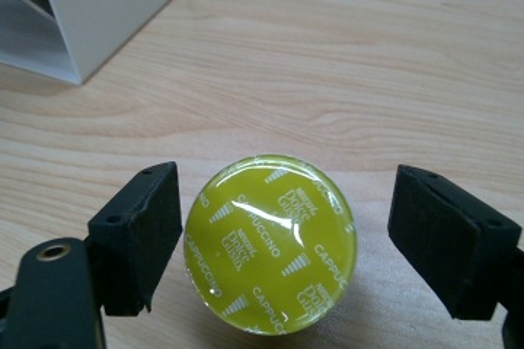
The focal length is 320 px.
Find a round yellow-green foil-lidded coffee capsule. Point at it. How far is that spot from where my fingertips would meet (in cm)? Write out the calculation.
Where the fingertips would meet: pixel (283, 192), depth ~ 11.2 cm
Round yellow-green foil-lidded coffee capsule: pixel (271, 242), depth ~ 9.7 cm
Forward = object depth - fingertip depth = 9.7 - 11.2 = -1.5 cm
Right of the fingertips ~ -0.5 cm
Down from the fingertips ~ 1.4 cm
Total distance = sqrt(forward**2 + right**2 + down**2) = sqrt((-1.5)**2 + (-0.5)**2 + 1.4**2) = 2.1 cm
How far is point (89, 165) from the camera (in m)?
0.158
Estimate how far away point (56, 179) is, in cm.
15.4
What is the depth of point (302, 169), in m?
0.088
